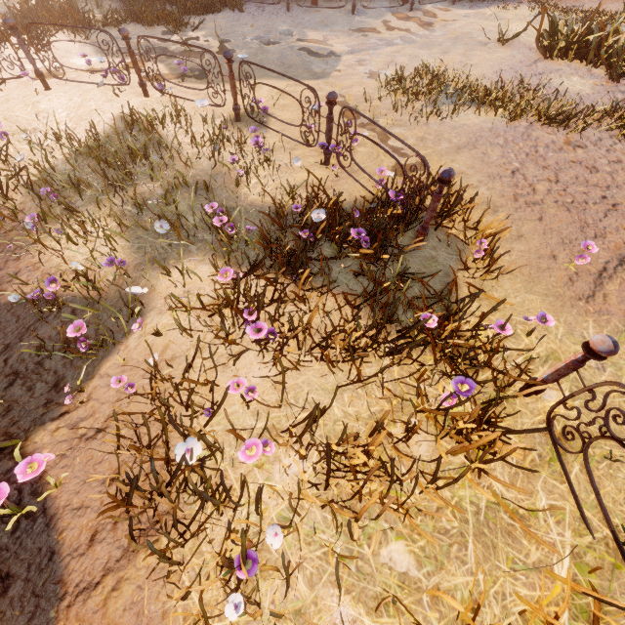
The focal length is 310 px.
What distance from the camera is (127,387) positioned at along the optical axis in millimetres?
2623

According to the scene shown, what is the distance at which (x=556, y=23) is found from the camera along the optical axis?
24.6 feet

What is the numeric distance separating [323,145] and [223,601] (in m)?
4.89

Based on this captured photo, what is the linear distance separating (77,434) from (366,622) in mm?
2500

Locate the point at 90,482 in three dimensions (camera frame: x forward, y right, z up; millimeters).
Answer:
(2301, -1636, -1255)

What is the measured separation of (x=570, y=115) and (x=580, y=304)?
173 inches

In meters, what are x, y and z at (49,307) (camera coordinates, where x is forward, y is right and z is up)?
(3.35, -2.82, 0.06)

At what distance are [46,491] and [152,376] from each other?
3.35ft

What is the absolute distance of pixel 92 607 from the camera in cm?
180

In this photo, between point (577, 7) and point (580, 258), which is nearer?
point (580, 258)

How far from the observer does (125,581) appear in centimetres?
188

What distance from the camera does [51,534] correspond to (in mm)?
2066

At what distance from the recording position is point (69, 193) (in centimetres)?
460

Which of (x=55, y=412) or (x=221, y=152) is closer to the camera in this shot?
(x=55, y=412)

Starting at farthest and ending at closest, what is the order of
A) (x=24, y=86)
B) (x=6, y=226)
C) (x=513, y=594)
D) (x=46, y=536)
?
(x=24, y=86) > (x=6, y=226) > (x=46, y=536) > (x=513, y=594)

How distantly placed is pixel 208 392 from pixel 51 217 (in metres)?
3.39

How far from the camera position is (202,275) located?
12.1 feet

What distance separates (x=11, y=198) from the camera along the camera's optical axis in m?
4.46

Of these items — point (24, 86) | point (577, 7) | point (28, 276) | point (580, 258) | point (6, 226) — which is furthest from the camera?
point (577, 7)

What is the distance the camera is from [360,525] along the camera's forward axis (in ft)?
6.64

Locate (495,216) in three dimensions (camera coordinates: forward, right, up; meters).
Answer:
(4.20, 2.46, 1.29)

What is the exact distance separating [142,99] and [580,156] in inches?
305

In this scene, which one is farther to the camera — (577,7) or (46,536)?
(577,7)
